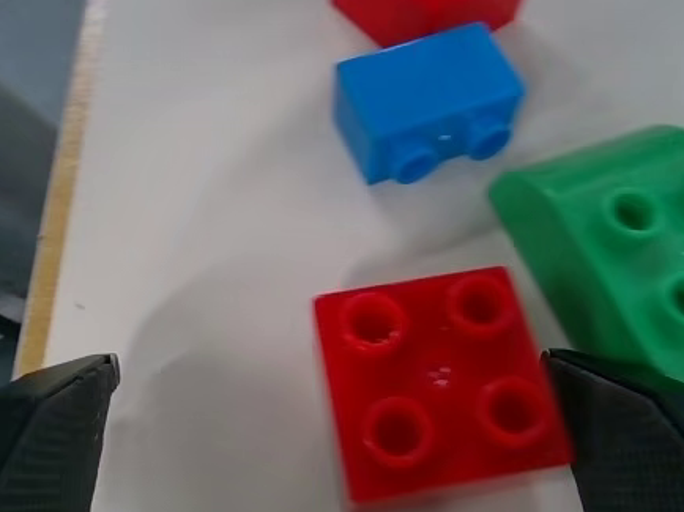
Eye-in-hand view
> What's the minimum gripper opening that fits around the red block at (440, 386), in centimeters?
3
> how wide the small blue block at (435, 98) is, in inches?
1
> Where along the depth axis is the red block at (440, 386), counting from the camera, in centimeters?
9
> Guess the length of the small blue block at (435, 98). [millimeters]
35
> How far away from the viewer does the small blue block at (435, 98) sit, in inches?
5
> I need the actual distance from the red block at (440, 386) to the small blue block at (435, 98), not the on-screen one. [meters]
0.06
